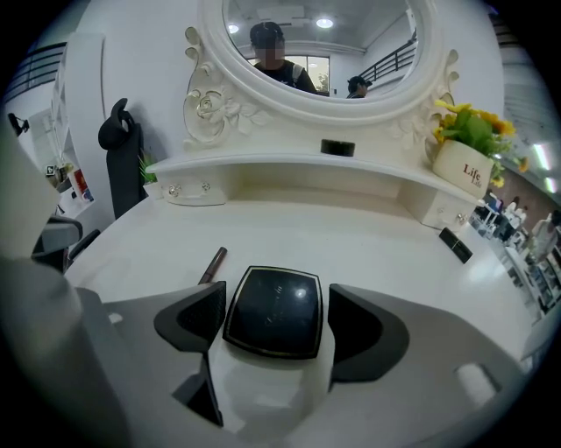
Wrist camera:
Does the camera see the brown pencil at (x=211, y=265) from a shorter distance than the black square compact at (x=272, y=302)? Format: JSON
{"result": false}
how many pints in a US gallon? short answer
8 pints
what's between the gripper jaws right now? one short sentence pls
A dark, squarish case with rounded corners and a thin light trim is between the jaws.
Can you tell how far point (x=351, y=167) is from the camera? Report lengths in mm. Format: JSON
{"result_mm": 158}
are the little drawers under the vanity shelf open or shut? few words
Shut
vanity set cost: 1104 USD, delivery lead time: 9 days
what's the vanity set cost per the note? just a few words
1104 USD
the table at (x=368, y=236) further than 85 mm from cam
Format: JSON
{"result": true}
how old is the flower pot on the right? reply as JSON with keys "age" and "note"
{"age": null, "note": "can't tell the pot's age from a photo"}
Distance of point (x=383, y=140) from the lens? Report lengths in mm. Format: JSON
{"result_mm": 203}
